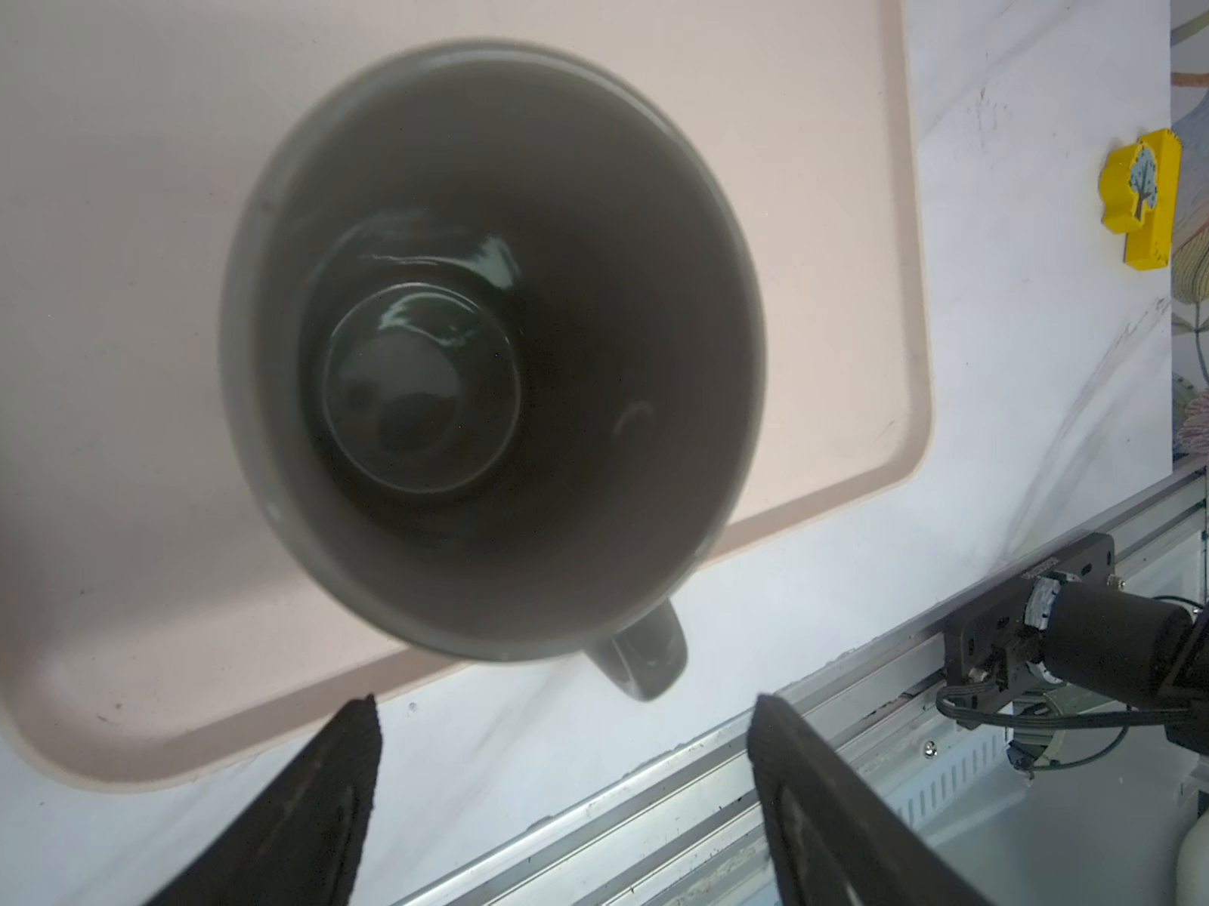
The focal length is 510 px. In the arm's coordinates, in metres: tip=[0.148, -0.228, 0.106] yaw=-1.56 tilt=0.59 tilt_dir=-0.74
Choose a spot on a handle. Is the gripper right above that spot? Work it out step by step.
Handle: pixel (642, 655)
Going straight down, the gripper lands at: (447, 581)
Gap right in the image ~ 0.018 m
Gap up in the image ~ 0.011 m (measured parallel to the ground, though from here the point appears below the landing spot)
Image right, in the arm's axes = (cos(yaw), sin(yaw)) = (cos(-1.56), sin(-1.56)) = (0.011, -1.000)
Image up, in the arm's axes = (-sin(yaw), cos(yaw)) = (1.000, 0.011)
Move = gap right * image right + gap up * image up = 0.018 * (0.011, -1.000) + 0.011 * (1.000, 0.011) = (0.011, -0.018) m
New position = tip + move = (0.148, -0.228) + (0.011, -0.018) = (0.159, -0.246) m
Length of the move = sqrt(0.011**2 + (-0.018)**2) = 0.021 m
Lined up (within 0.02 m)? 0.021 >= 0.02, so no
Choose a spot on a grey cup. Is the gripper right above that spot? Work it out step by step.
Grey cup: pixel (420, 391)
Going straight down, the gripper lands at: (447, 581)
Gap right in the image ~ -0.011 m
Gap up in the image ~ 0.063 m
Image right, in the arm's axes = (cos(yaw), sin(yaw)) = (cos(-1.56), sin(-1.56)) = (0.011, -1.000)
Image up, in the arm's axes = (-sin(yaw), cos(yaw)) = (1.000, 0.011)
Move = gap right * image right + gap up * image up = -0.011 * (0.011, -1.000) + 0.063 * (1.000, 0.011) = (0.063, 0.012) m
New position = tip + move = (0.148, -0.228) + (0.063, 0.012) = (0.211, -0.216) m
Length of the move = sqrt(0.063**2 + 0.012**2) = 0.064 m
Lined up (within 0.02 m)? 0.064 >= 0.02, so no
